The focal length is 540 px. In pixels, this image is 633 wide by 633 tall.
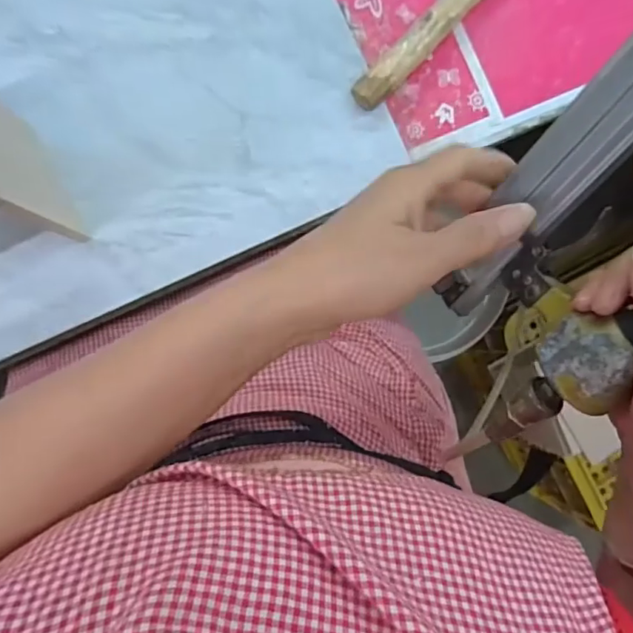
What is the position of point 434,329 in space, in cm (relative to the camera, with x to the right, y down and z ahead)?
(19.3, 2.0, 85.8)

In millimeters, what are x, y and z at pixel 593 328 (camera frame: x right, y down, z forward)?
(129, 5, 240)

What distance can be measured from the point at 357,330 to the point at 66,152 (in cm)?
24.5

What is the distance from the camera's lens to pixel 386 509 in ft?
0.69

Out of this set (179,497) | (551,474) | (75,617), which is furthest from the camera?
(551,474)

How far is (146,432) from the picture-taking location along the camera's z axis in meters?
0.26

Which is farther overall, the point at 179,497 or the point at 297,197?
the point at 297,197

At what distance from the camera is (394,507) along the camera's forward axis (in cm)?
21.1

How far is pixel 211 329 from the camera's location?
24.7cm

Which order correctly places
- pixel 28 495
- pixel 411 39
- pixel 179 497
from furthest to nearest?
pixel 411 39 → pixel 28 495 → pixel 179 497

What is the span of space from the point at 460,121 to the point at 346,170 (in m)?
0.10

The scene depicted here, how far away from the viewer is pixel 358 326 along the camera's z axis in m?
0.45

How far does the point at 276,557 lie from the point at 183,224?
27.0 cm

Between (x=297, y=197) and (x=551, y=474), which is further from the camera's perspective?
(x=551, y=474)

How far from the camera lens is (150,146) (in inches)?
15.81

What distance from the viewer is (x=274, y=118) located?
1.317 feet

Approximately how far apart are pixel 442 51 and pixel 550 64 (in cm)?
8.9

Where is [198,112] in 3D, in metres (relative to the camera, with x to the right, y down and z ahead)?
(-0.082, -0.145, 0.402)

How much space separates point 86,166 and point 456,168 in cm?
25.9

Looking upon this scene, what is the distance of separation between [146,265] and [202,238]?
42 mm

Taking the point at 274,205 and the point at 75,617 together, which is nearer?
the point at 75,617

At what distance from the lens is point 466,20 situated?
41.6cm

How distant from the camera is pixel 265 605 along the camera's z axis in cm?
17.1
